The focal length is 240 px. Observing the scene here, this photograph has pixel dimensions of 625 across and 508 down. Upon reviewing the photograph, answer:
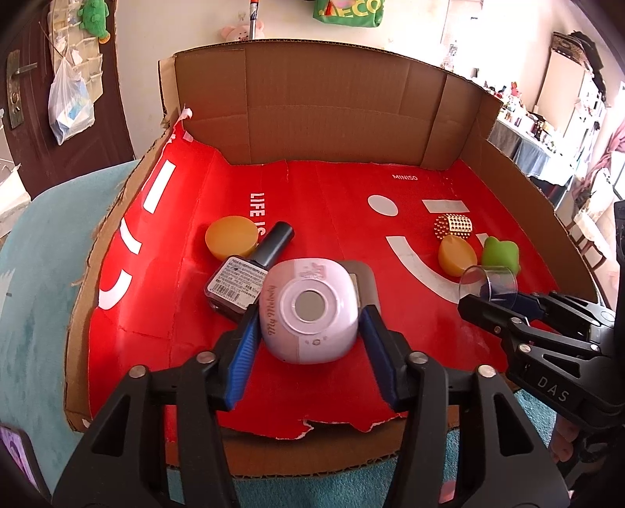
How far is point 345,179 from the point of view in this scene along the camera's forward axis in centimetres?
24.5

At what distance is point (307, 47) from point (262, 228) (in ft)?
0.566

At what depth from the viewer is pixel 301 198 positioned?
21.7 centimetres

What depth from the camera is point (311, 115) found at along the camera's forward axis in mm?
220

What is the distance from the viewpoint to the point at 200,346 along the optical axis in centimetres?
11.9

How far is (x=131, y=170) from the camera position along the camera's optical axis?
0.809ft

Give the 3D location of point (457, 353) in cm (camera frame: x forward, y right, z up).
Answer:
(13.3, 10.1, -7.1)

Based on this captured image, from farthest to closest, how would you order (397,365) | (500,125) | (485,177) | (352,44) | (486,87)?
(486,87) → (500,125) → (485,177) → (352,44) → (397,365)

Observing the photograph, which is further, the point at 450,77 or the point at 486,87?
the point at 486,87

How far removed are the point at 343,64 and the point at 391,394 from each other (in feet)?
0.824

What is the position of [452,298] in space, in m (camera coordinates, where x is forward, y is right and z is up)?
(0.162, 0.111, -0.038)

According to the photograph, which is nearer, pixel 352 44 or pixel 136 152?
pixel 352 44

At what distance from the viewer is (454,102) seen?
0.691 feet

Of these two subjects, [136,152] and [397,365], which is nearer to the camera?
[397,365]

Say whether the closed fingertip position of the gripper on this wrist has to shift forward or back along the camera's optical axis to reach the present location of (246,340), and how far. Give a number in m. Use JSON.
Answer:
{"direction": "back", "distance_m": 0.041}

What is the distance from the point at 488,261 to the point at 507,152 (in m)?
1.141

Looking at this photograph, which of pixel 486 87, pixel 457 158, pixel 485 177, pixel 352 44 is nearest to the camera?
pixel 352 44

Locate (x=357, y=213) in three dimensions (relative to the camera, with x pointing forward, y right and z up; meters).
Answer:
(0.211, 0.042, 0.032)

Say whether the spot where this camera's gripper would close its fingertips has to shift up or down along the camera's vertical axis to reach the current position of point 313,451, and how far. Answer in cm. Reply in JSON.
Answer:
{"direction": "down", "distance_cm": 4.8}

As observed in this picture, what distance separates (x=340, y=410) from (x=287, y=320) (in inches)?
2.30

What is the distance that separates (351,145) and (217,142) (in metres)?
0.147

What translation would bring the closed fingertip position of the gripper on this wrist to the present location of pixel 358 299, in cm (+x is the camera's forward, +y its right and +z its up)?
(0.3, 2.8, 0.7)

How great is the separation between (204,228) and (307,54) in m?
0.180

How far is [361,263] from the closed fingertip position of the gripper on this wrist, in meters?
0.046

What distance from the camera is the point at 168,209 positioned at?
0.155m

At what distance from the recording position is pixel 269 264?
0.150 metres

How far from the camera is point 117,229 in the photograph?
10.3 centimetres
